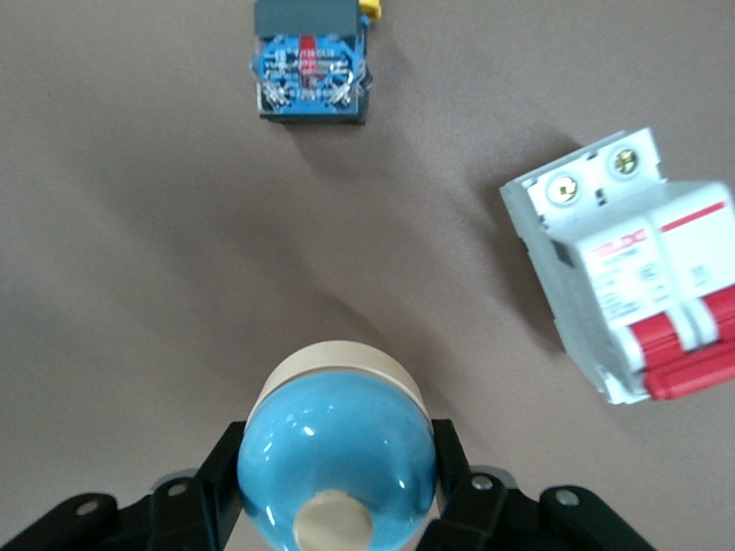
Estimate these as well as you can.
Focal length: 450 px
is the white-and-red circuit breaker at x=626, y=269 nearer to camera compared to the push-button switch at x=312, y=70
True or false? true
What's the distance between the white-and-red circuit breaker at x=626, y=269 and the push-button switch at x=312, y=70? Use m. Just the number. 0.106
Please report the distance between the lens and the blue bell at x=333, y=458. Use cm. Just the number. 11.5
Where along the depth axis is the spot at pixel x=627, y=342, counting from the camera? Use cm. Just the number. 10.8
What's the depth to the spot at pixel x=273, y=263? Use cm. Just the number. 17.9
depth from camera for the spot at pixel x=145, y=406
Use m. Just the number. 0.198
